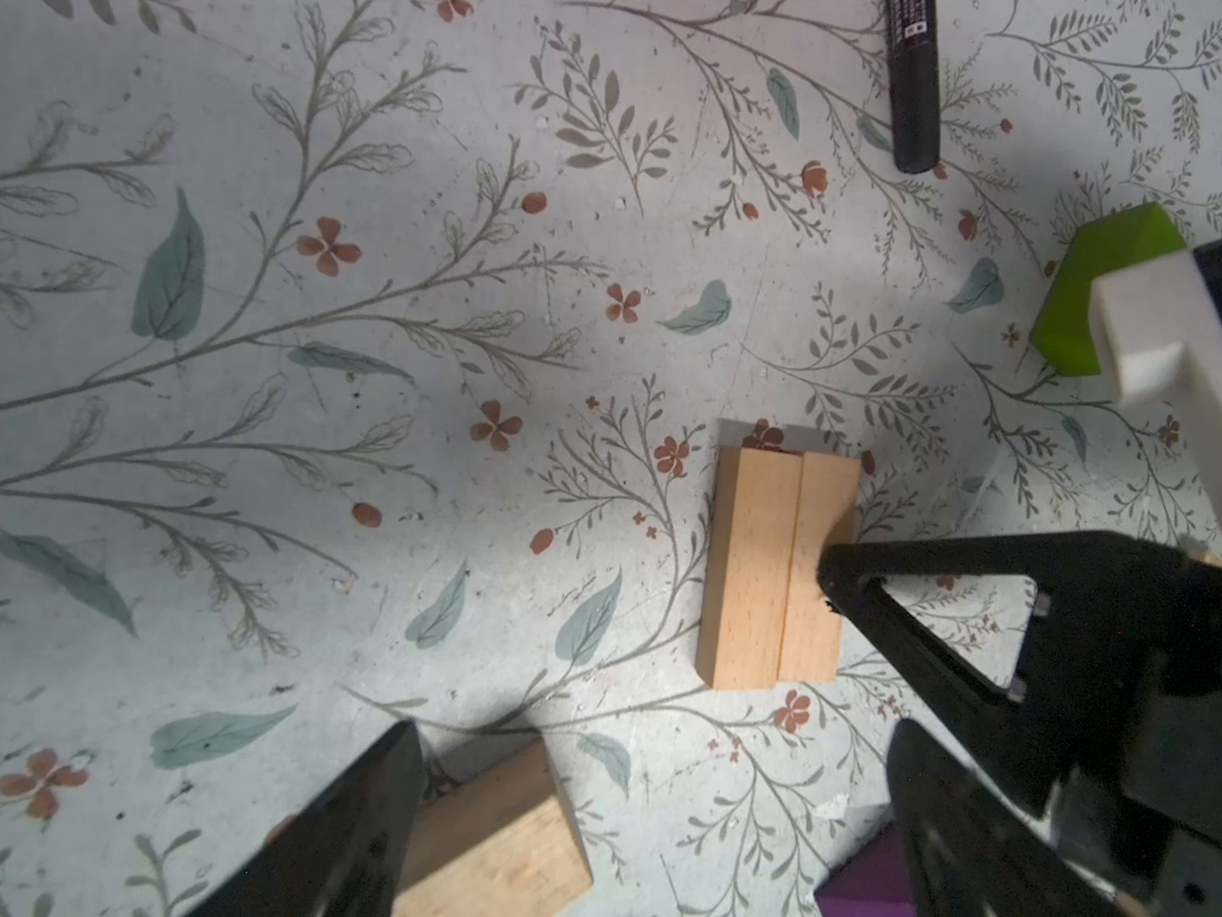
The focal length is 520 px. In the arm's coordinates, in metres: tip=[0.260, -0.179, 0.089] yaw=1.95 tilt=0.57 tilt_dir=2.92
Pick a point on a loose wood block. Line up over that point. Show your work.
Loose wood block: at (488, 841)
Where the gripper would land: (564, 621)
Gap right in the picture ≈ -0.025 m
Gap up in the picture ≈ -0.043 m
Picture right, in the arm's axes = (cos(yaw), sin(yaw)) = (cos(1.95), sin(1.95)) = (-0.370, 0.929)
Picture up, in the arm's axes = (-sin(yaw), cos(yaw)) = (-0.929, -0.370)
Move = gap right × picture right + gap up × picture up = -0.025 × (-0.370, 0.929) + (-0.043) × (-0.929, -0.370) = (0.049, -0.007) m
New position = tip + move = (0.260, -0.179) + (0.049, -0.007) = (0.309, -0.186) m
Distance to move = √(0.049² + (-0.007)²) = 0.049 m
Lined up already (within 0.02 m)? 0.049 ≥ 0.02, so no
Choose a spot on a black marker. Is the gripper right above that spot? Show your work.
Black marker: at (911, 74)
Where the gripper would land: (564, 621)
Gap right in the picture ≈ 0.126 m
Gap up in the picture ≈ 0.182 m
Picture right, in the arm's axes = (cos(yaw), sin(yaw)) = (cos(1.95), sin(1.95)) = (-0.370, 0.929)
Picture up, in the arm's axes = (-sin(yaw), cos(yaw)) = (-0.929, -0.370)
Move = gap right × picture right + gap up × picture up = 0.126 × (-0.370, 0.929) + 0.182 × (-0.929, -0.370) = (-0.216, 0.050) m
New position = tip + move = (0.260, -0.179) + (-0.216, 0.050) = (0.044, -0.129) m
Distance to move = √((-0.216)² + 0.050²) = 0.222 m
Lined up (within 0.02 m)? 0.222 ≥ 0.02, so no
